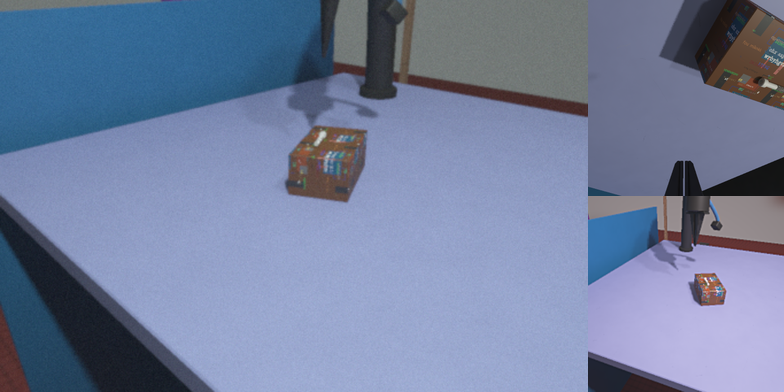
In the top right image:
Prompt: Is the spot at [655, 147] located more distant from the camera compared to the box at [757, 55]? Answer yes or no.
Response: yes

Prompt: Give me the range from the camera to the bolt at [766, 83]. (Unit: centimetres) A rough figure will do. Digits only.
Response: 19

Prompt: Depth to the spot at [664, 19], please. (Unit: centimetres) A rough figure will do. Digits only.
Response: 20

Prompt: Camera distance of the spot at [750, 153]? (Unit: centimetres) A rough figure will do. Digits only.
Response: 44

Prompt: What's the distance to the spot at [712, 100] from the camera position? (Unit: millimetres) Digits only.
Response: 297

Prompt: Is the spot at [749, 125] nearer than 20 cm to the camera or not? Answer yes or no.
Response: no

